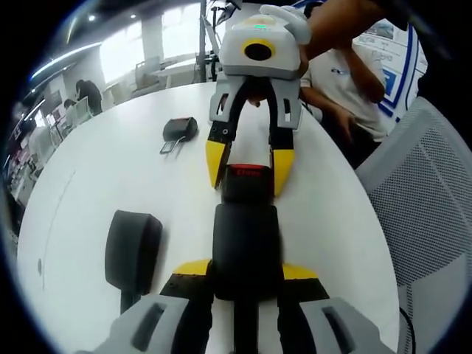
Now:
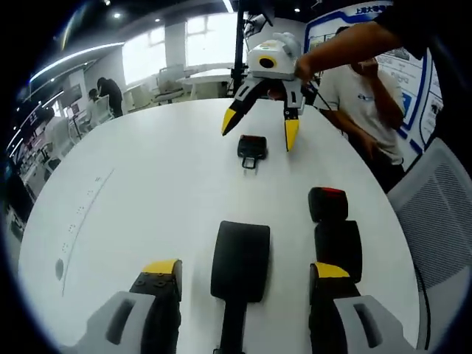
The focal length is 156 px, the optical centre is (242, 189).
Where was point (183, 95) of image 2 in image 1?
[159, 88]
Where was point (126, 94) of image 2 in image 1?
[106, 92]
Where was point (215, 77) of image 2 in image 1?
[191, 66]
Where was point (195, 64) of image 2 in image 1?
[172, 56]
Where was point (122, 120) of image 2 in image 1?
[91, 122]
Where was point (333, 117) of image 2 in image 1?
[305, 94]
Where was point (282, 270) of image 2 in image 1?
[175, 263]
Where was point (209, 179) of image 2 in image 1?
[134, 169]
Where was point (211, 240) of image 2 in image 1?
hidden
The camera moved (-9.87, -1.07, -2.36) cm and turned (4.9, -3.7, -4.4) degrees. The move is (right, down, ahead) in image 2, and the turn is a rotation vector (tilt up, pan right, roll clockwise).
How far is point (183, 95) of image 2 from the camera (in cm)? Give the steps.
Match in image 1: (159, 88)
Lens distortion: too large to triangulate
Depth by eye ≈ 187.2 cm
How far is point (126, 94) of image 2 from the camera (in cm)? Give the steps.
Match in image 1: (106, 92)
Lens distortion: too large to triangulate
Depth by eye ≈ 258.9 cm
